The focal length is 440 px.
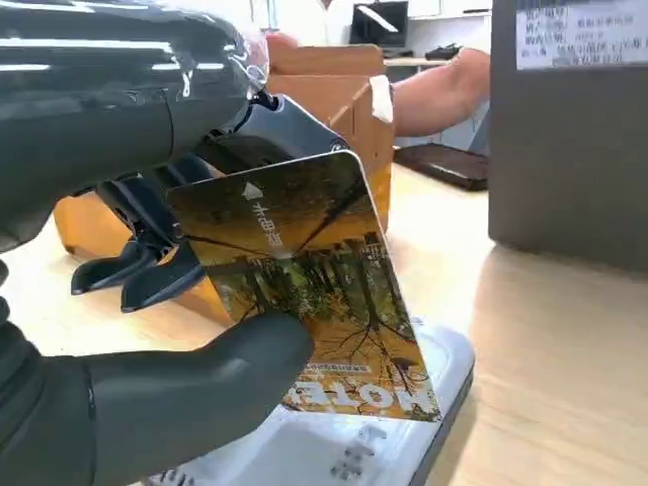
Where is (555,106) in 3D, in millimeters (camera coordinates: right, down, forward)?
(131, -77, 248)

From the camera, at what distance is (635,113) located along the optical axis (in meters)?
0.227

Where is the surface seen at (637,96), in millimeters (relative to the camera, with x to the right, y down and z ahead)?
(159, -74, 222)

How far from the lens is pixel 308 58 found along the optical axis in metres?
0.313

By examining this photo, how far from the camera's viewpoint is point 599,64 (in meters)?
0.223

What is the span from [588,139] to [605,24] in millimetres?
59

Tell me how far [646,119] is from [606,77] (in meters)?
0.030

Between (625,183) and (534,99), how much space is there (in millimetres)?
70

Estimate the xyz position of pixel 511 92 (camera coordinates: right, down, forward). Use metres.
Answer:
(0.111, -0.089, 0.258)

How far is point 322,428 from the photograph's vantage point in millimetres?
151

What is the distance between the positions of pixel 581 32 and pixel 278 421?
0.235m

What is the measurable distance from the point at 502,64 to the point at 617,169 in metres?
0.088

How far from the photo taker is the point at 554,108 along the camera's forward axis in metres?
0.248

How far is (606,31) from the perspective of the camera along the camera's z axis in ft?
0.704

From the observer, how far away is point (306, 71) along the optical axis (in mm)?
313

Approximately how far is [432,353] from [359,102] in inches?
6.45

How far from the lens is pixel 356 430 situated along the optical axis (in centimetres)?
14.9

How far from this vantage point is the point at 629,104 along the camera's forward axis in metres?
0.226
